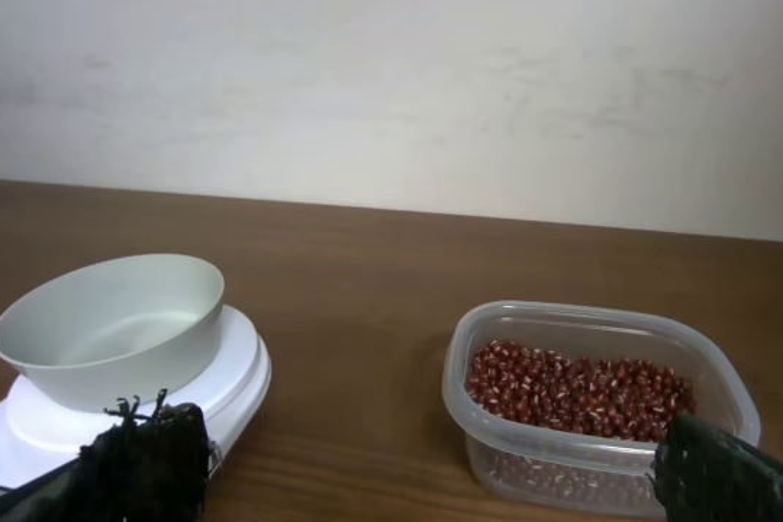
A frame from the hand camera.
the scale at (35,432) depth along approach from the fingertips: 12.5cm
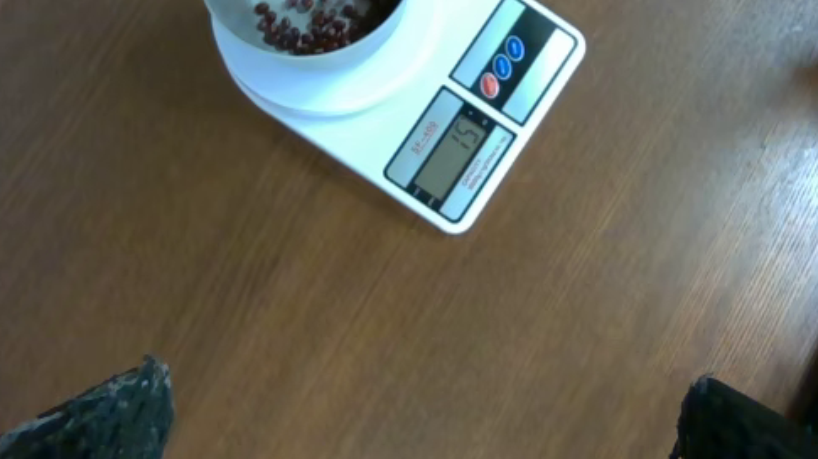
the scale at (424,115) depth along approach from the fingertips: 25.6cm
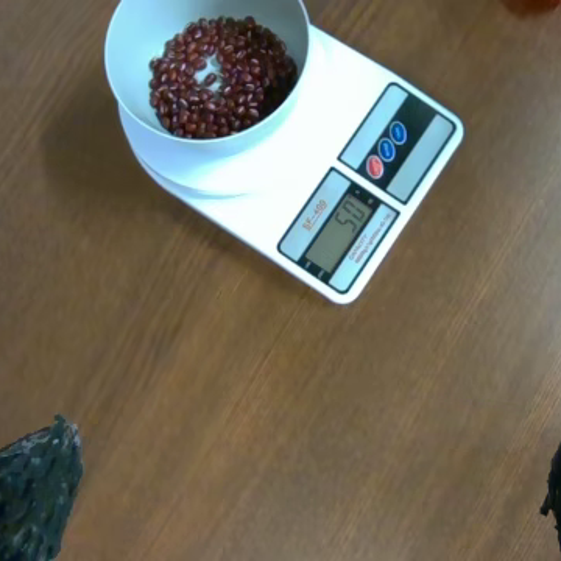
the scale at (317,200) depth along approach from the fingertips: 25.6cm
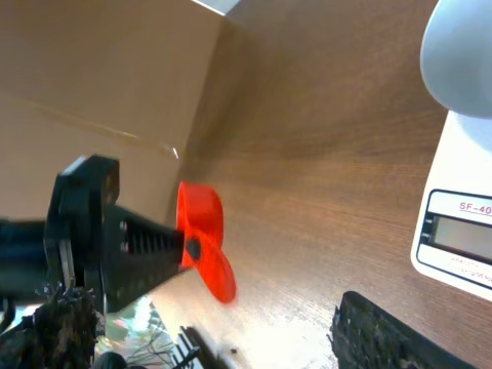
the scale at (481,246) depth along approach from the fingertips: 10.3cm
